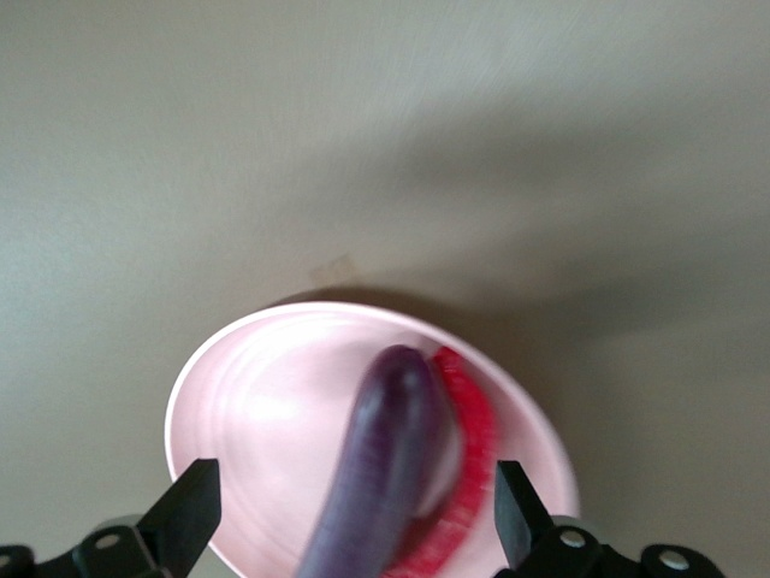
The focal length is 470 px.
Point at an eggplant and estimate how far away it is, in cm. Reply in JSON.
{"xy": [402, 414], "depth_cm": 18.1}
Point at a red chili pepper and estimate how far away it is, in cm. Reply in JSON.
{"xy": [439, 535], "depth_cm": 21.5}
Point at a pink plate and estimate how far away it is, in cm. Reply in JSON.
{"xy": [260, 402], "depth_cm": 23.7}
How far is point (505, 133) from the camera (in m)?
0.176
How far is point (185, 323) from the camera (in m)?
0.240
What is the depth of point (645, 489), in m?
0.214
